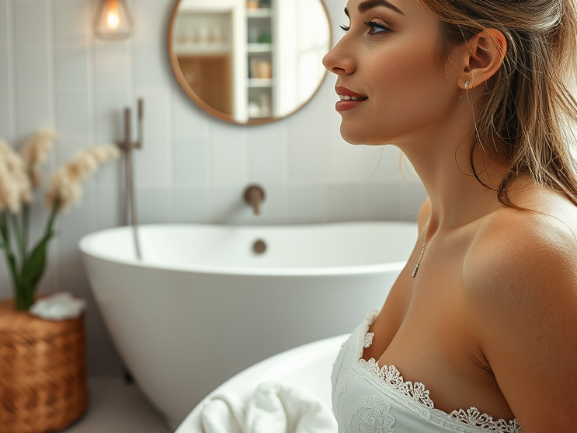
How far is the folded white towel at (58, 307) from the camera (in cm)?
246.5
